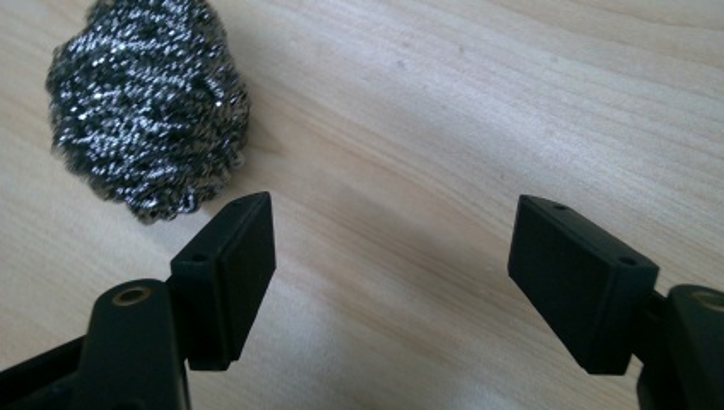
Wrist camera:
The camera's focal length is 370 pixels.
Q: Please tell me the depth of the scrubber at pixel [149, 106] as seen from the camera. (in centimeters)
A: ~9 centimetres
Q: Work out how far the point at [613, 64] is from the camera's viewpoint. (in centimeters)
A: ~13 centimetres
Q: Tell me the distance between the camera and the point at [395, 19]. (in centimeters)
A: ~14 centimetres
